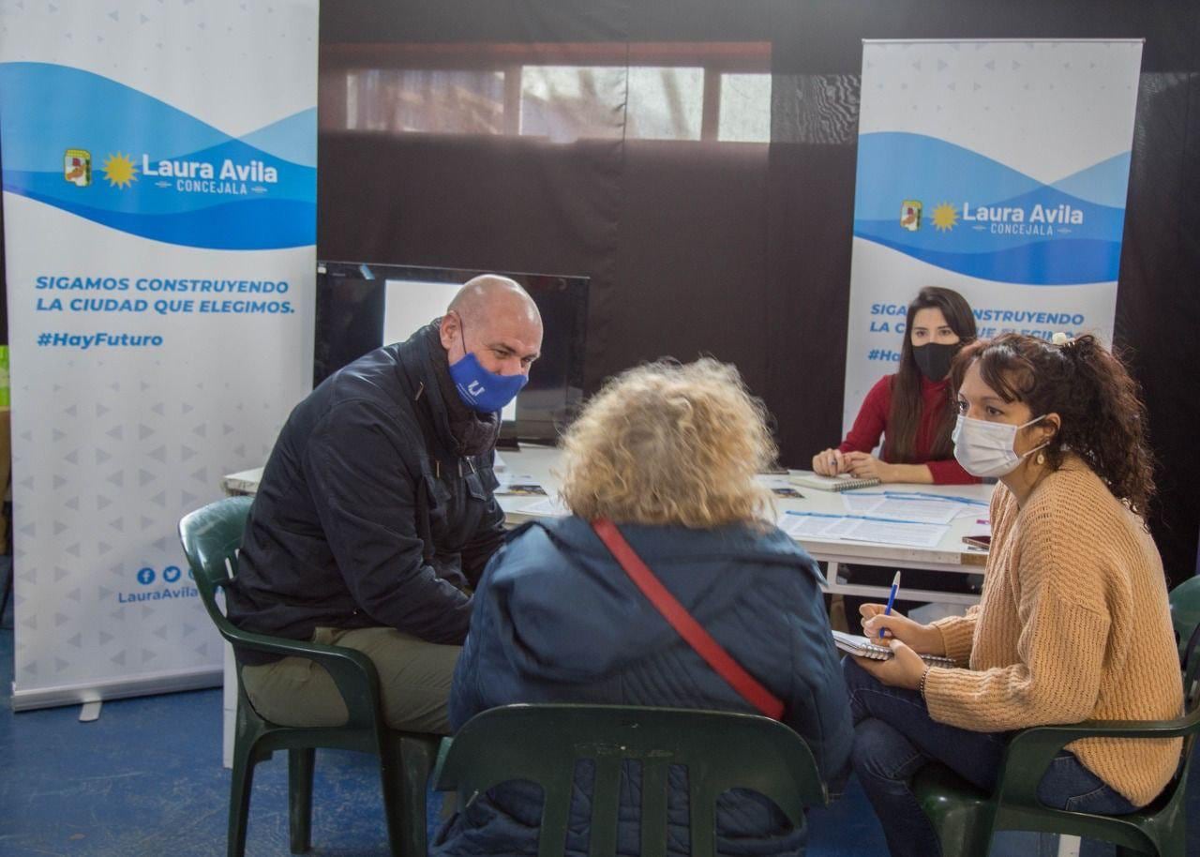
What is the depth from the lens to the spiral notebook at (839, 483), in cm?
324.8
